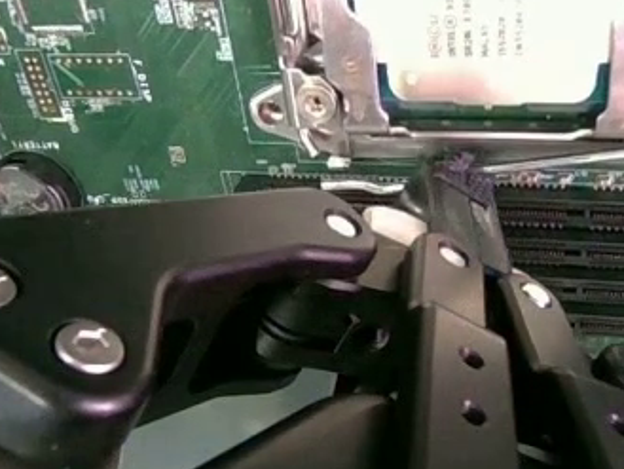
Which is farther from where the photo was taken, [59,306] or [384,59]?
[384,59]

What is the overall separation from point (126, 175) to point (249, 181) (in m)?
0.032

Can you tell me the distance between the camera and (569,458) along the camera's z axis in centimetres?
8.9

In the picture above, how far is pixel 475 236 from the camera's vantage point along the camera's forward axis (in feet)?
0.436

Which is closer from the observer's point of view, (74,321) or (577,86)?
(74,321)

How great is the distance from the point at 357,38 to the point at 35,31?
0.074 metres

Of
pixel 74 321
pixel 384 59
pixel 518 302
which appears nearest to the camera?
pixel 74 321

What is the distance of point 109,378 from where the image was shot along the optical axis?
0.072 metres

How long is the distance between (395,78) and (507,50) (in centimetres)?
2.2

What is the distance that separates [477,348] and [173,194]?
4.22 inches

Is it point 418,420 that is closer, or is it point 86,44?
point 418,420

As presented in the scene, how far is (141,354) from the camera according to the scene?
0.076 meters

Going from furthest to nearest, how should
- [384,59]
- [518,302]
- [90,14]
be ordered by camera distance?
[90,14]
[384,59]
[518,302]

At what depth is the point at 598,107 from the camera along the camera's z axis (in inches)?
5.39

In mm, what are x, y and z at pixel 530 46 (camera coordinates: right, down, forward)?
(39, -33, 131)

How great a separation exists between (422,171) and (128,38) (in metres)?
0.069

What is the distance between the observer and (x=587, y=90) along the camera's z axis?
0.132m

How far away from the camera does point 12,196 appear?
0.192 metres

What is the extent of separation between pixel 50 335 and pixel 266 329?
0.139 ft

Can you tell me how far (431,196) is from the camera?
0.139 m

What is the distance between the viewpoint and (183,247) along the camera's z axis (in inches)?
3.74

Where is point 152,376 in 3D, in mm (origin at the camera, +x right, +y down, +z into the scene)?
(-15, 14, 75)

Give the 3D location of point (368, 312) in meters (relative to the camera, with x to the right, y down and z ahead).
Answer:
(0.009, 0.012, 0.114)
